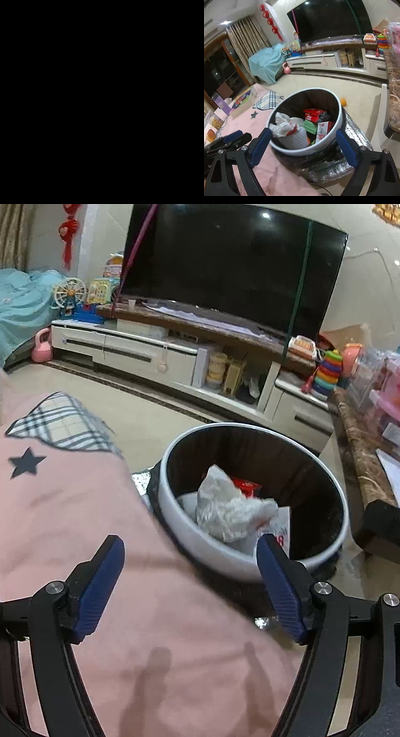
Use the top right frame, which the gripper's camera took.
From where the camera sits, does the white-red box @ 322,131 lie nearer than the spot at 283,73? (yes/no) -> Yes.
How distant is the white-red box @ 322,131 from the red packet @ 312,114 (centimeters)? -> 7.2 centimetres.
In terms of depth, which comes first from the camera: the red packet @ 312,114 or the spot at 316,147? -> The spot at 316,147.
